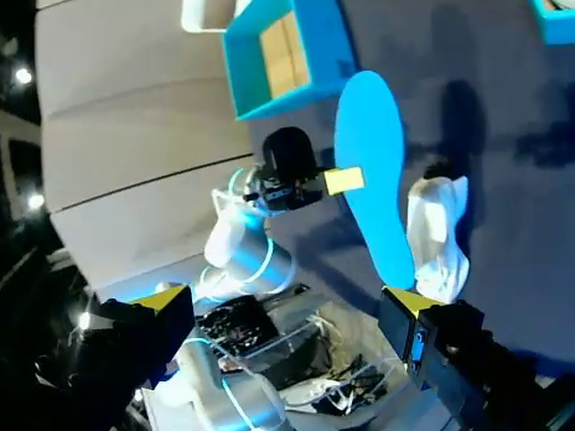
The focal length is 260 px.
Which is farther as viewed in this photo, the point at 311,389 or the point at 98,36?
the point at 311,389

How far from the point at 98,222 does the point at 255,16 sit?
151.7 cm

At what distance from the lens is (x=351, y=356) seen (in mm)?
2379

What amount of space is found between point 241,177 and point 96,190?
1394 millimetres

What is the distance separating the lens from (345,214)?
2.296ft

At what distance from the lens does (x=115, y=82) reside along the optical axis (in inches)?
52.58

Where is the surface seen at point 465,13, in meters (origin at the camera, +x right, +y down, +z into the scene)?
(0.298, -0.326, 0.254)

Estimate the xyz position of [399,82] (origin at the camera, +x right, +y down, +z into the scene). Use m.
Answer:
(0.221, -0.257, 0.429)

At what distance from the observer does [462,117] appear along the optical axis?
0.351 metres

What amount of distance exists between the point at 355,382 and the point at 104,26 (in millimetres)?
3603

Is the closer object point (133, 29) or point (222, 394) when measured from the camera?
point (222, 394)

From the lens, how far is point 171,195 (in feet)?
5.294

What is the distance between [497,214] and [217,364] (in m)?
0.662

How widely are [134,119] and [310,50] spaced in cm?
151.5

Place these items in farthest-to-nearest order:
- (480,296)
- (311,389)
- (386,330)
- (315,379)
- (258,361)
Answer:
(315,379), (258,361), (311,389), (480,296), (386,330)

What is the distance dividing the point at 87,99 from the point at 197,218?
121.8 cm

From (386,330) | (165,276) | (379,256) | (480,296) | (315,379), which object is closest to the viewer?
(386,330)

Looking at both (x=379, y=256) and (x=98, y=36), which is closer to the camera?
(x=379, y=256)

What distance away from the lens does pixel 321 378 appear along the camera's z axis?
9.158 feet

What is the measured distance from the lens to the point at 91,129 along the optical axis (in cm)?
129.0

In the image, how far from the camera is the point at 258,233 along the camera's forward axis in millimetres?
485

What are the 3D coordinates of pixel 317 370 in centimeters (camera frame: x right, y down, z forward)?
(37.5, 195.4, 283.7)

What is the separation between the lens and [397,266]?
290 millimetres
